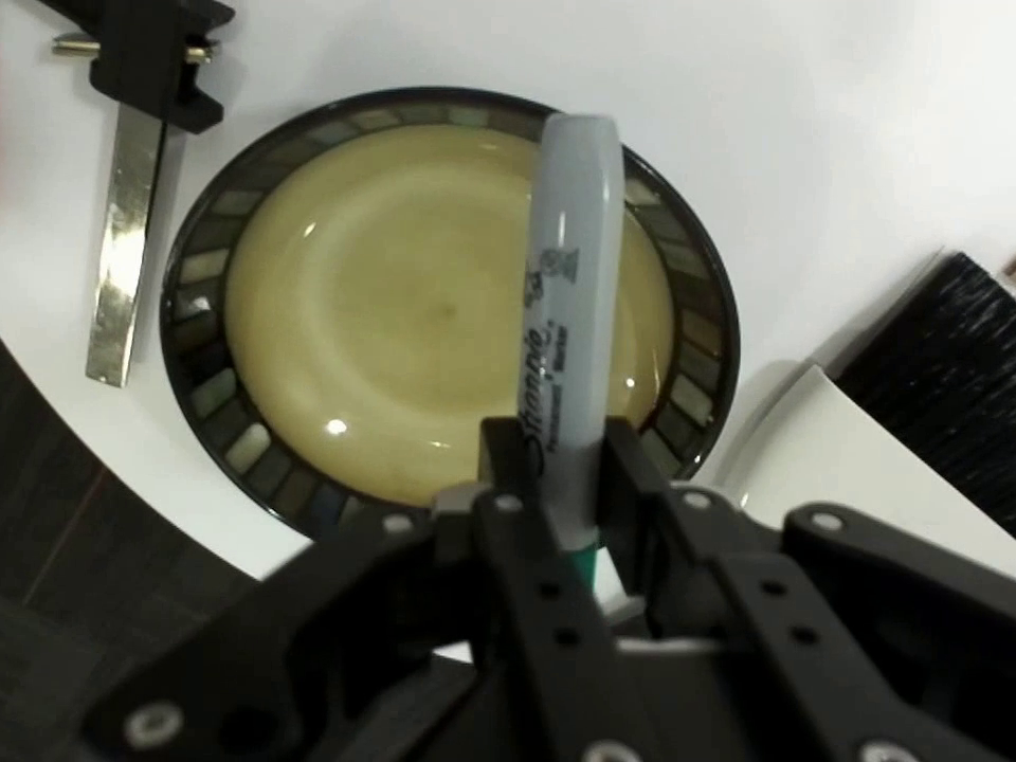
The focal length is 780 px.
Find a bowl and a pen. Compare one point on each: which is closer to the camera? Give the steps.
Bowl: at (385, 308), depth ≈ 31.1 cm
Pen: at (577, 275), depth ≈ 14.4 cm
Comparison: 14.4 < 31.1
Closer: pen
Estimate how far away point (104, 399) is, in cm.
37.2
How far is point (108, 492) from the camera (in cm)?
151.0
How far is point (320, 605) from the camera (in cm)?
10.0
